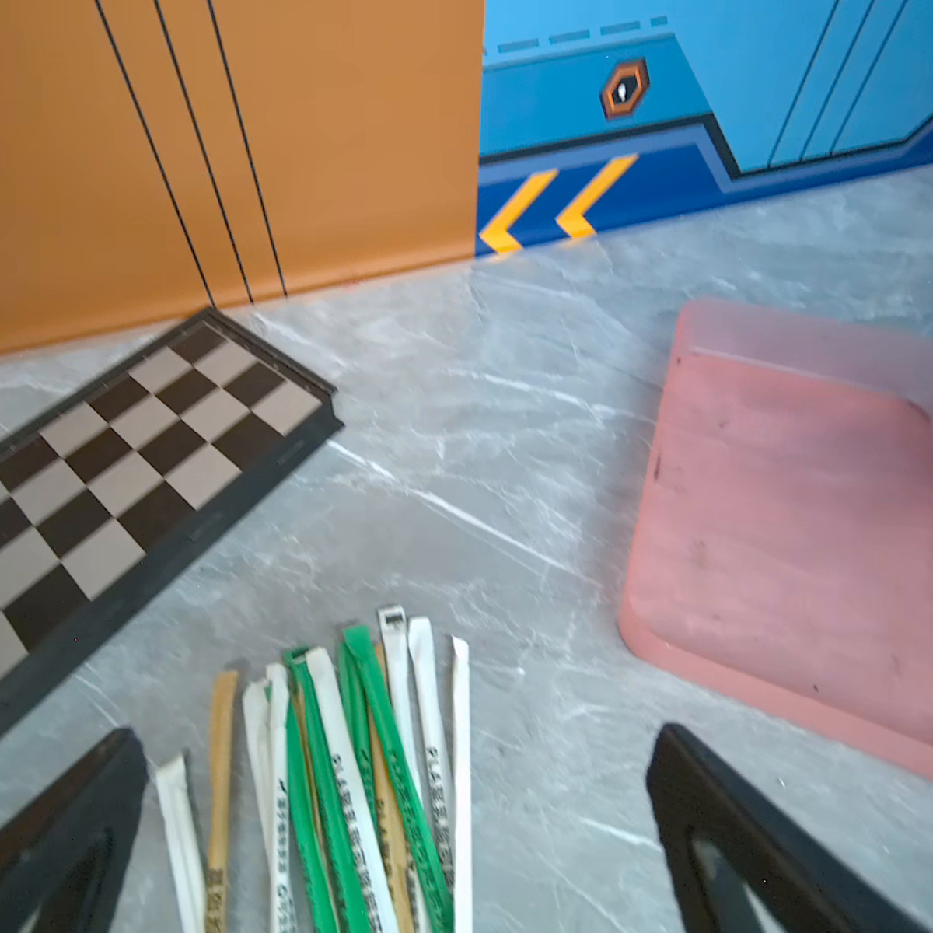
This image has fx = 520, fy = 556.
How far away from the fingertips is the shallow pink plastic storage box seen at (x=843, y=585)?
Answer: 32.8 centimetres
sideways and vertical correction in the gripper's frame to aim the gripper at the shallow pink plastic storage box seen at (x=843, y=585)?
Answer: right by 25.5 centimetres and down by 10.9 centimetres
